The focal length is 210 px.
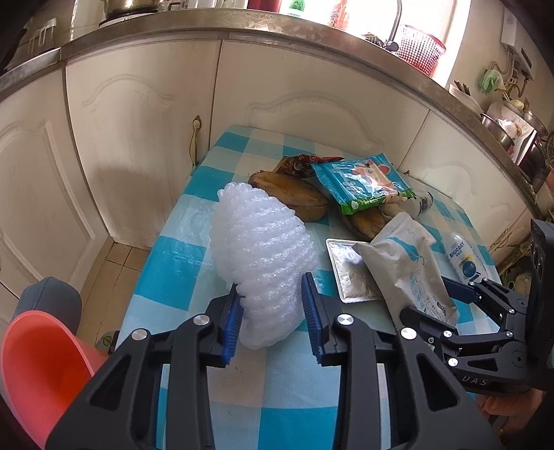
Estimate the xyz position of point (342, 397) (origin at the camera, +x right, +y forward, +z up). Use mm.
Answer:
(18, 41, -46)

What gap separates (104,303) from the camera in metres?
0.557

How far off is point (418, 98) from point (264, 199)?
1.287 ft

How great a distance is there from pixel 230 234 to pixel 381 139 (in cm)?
39.0

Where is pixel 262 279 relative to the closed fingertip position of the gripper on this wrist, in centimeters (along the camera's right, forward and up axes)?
(-0.5, -3.9, 1.1)

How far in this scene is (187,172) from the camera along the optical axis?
1.443 feet

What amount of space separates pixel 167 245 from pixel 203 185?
0.086 metres

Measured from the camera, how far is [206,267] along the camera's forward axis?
155mm

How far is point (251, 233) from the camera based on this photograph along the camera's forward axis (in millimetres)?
100

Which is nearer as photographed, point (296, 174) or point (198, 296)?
point (198, 296)

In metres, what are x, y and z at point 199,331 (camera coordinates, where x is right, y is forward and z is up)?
(-0.026, 0.065, -0.037)

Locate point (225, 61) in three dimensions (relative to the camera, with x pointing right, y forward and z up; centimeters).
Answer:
(-7.9, 26.7, 27.3)

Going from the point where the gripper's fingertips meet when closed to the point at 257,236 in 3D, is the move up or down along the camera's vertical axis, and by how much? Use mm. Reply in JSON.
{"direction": "up", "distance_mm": 30}

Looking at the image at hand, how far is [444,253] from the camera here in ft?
0.797

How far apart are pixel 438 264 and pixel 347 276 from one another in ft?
0.559

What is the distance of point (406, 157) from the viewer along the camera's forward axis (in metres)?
0.379

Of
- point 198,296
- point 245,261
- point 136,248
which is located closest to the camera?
point 245,261

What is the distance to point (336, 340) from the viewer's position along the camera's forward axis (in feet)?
0.213

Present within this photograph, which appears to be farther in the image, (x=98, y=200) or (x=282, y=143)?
(x=98, y=200)

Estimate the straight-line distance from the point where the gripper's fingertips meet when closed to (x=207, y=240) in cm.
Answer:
7.4

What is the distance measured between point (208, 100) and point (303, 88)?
0.170m

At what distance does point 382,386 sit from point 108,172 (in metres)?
0.671

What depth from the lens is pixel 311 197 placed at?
0.220 metres

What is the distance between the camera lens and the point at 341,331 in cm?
6.7

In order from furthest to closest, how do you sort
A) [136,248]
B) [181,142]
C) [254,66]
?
[136,248]
[181,142]
[254,66]

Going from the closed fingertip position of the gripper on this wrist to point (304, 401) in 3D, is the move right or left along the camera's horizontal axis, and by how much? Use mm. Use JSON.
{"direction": "right", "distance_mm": 20}
